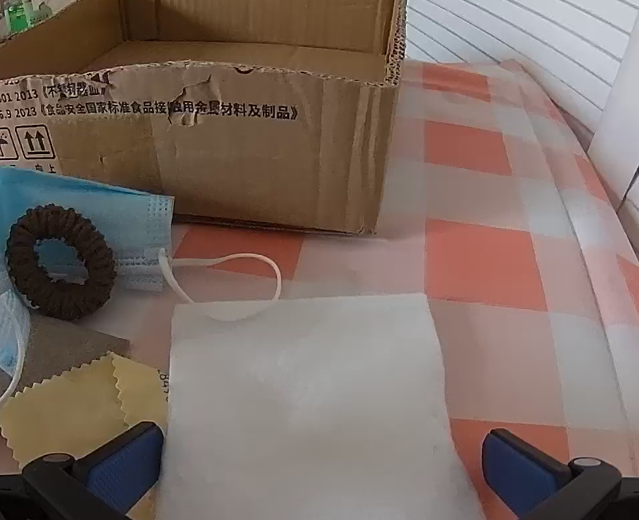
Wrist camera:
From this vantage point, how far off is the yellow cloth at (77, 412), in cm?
14.4cm
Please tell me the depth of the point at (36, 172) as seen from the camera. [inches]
6.9in
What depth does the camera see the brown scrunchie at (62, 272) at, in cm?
17.9cm
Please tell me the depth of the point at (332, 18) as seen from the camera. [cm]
38.2cm
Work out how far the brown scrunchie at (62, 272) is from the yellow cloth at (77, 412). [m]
0.061m
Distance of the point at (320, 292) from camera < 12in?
yes
